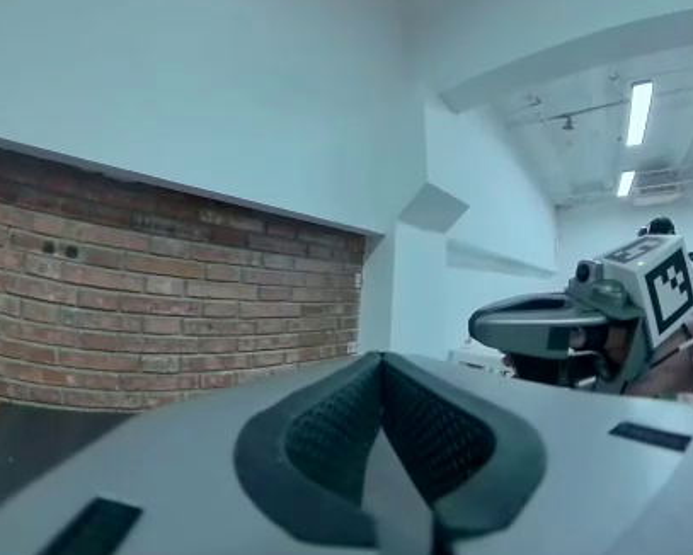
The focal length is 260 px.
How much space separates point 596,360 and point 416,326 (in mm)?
993

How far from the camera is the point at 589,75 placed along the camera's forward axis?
130.0cm

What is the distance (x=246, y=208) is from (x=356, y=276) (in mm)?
553

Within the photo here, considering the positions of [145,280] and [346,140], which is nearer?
[145,280]

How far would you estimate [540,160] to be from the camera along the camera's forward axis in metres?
2.92

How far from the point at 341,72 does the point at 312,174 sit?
0.51 metres

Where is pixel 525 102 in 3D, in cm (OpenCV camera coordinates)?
(185.6, -175.7, 188.7)

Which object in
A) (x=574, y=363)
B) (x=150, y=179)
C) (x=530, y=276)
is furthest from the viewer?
(x=530, y=276)

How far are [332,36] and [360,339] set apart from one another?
1362mm

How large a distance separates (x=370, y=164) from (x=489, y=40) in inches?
32.98

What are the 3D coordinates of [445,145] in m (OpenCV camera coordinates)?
(0.440, -0.583, 0.991)

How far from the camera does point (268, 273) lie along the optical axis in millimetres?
898

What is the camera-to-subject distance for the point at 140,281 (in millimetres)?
651

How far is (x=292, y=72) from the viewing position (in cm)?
73.1

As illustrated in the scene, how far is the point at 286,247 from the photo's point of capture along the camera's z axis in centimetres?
93.6

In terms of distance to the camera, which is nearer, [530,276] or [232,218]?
[232,218]

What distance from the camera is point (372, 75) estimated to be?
0.97 m

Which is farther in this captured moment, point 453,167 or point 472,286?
point 472,286

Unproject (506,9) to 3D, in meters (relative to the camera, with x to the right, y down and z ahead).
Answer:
(0.722, -1.205, 0.639)

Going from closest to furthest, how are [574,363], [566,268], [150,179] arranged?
[574,363], [150,179], [566,268]

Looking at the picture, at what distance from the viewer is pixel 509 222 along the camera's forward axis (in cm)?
217.1

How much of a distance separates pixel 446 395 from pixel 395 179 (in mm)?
1050

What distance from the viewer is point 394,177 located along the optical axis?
101.7cm
